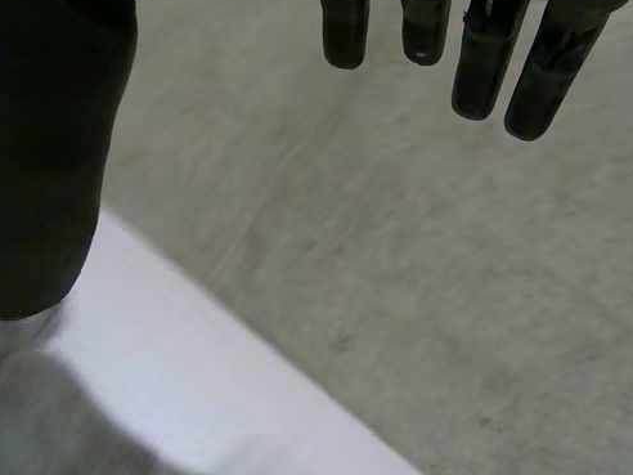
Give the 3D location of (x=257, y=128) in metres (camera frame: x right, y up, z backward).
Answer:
(-0.081, 0.152, -0.709)

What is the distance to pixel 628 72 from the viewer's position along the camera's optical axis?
558 mm

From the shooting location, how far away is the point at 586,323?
57.9 centimetres

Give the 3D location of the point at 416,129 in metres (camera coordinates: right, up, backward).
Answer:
(0.125, 0.136, -0.638)

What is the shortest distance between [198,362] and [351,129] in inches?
13.75

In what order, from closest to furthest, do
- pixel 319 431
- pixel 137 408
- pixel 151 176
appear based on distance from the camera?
pixel 137 408 < pixel 319 431 < pixel 151 176

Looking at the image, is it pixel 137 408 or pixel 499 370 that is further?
pixel 499 370

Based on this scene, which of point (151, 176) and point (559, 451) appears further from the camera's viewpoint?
point (151, 176)

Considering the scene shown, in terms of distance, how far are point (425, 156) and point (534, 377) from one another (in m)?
0.300

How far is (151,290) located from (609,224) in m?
0.568

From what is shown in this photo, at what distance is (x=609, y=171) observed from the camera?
56.7 centimetres

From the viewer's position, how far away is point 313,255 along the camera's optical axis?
689mm

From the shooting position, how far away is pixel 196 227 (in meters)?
0.747

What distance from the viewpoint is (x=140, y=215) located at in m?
0.778

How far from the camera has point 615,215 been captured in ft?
1.857

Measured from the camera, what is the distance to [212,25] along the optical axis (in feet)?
2.384

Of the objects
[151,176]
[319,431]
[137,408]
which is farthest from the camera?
[151,176]

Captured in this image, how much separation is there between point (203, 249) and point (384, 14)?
0.404m

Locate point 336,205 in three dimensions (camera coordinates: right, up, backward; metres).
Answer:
(0.027, 0.042, -0.676)

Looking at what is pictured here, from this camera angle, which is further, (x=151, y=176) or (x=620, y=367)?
(x=151, y=176)

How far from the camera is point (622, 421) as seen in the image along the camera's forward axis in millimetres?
570

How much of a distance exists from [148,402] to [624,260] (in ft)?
1.759

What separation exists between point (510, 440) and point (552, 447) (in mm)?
48
